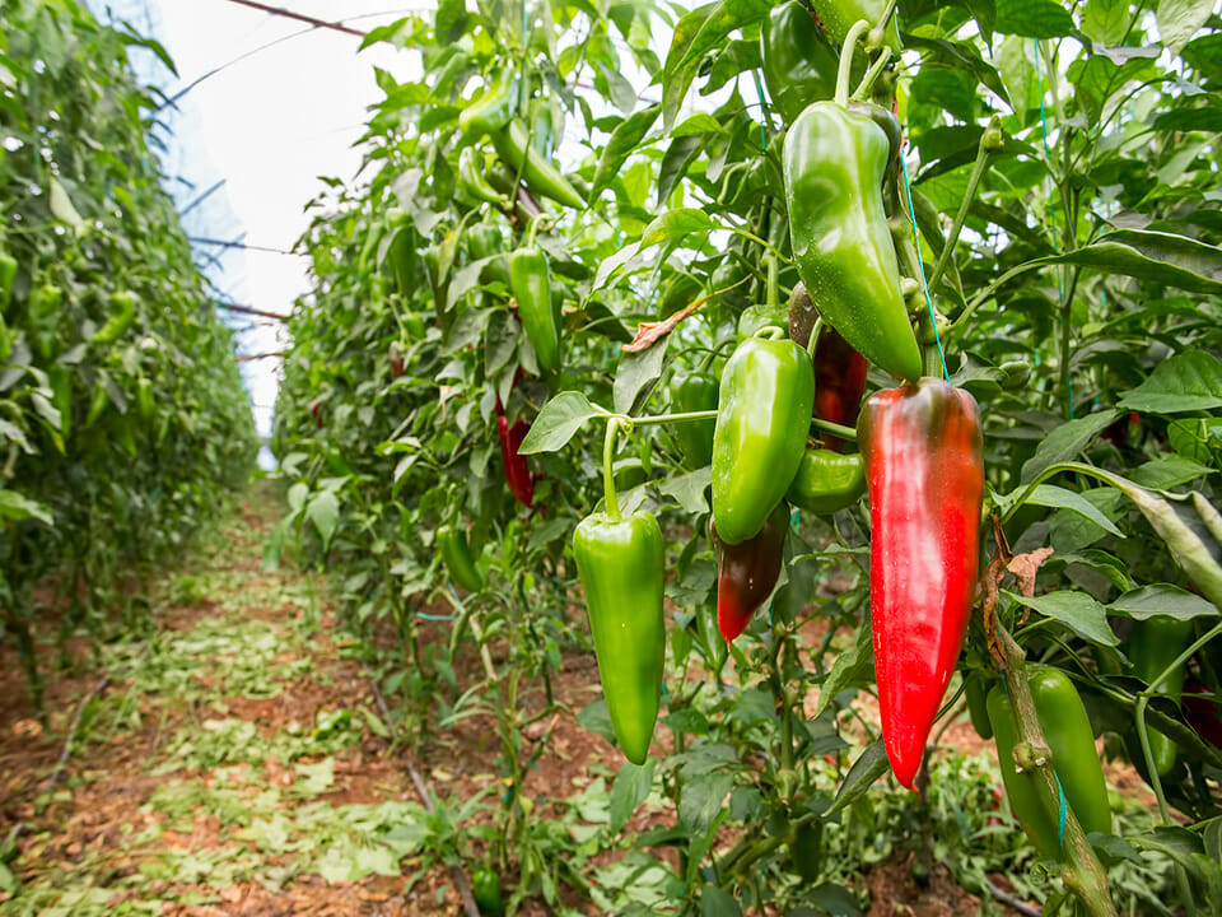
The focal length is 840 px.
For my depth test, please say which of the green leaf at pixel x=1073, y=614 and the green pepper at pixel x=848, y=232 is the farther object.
green leaf

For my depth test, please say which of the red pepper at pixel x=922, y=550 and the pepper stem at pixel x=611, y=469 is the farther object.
pepper stem

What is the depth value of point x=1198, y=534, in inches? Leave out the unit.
11.3

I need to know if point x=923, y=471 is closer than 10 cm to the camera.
No.

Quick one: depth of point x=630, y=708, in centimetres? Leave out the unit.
42.3

